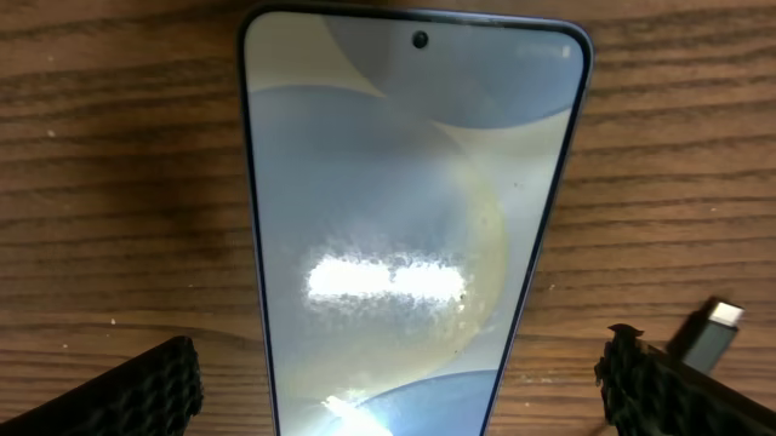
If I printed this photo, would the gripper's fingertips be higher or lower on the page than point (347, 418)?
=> higher
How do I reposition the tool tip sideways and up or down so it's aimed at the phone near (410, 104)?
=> 0.6 centimeters to the right and 5.5 centimeters up
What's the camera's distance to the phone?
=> 9.4 centimeters
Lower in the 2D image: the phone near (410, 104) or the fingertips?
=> the fingertips
